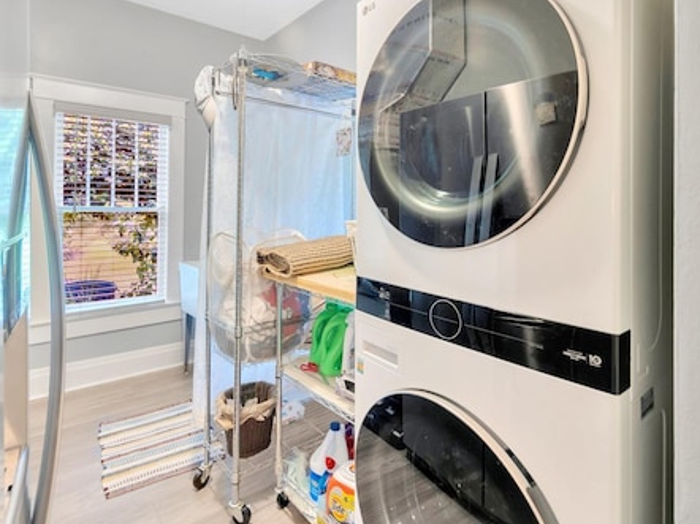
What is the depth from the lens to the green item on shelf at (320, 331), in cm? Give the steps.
Edges: (330, 303), (310, 361)
Actual size across the view ≈ 22.8 cm
Apparent size = √((330 − 310)² + (361 − 303)²) = 61 px
Focal length ≈ 410 px
Distance from the camera = focal length × actual size / apparent size = 410 × 22.8 / 61 = 153.2 cm
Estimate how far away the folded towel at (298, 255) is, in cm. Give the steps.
Edges: (258, 264), (352, 249)
Actual size across the view ≈ 35.4 cm
Apparent size = √((352 − 258)² + (264 − 249)²) = 95 px
Distance from the camera = focal length × actual size / apparent size = 410 × 35.4 / 95 = 152.8 cm
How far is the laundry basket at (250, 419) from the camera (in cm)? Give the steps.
Edges: (246, 383), (246, 458)
Actual size across the view ≈ 34.2 cm
Apparent size = 458 − 383 = 75 px
Distance from the camera = focal length × actual size / apparent size = 410 × 34.2 / 75 = 187.0 cm
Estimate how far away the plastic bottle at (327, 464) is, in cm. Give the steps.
Edges: (337, 421), (314, 504)
Actual size across the view ≈ 31.0 cm
Apparent size = √((337 − 314)² + (504 − 421)²) = 86 px
Distance from the camera = focal length × actual size / apparent size = 410 × 31.0 / 86 = 147.8 cm
